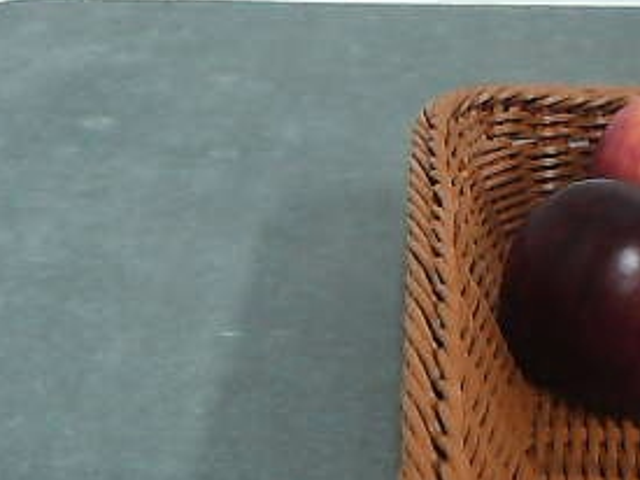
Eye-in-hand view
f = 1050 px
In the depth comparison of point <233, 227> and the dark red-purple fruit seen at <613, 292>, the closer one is the dark red-purple fruit seen at <613, 292>.
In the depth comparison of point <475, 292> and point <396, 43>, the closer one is point <475, 292>.
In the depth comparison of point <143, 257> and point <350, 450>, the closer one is point <350, 450>.
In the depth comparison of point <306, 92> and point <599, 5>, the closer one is point <306, 92>.
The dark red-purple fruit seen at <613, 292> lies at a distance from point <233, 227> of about 187 millimeters.
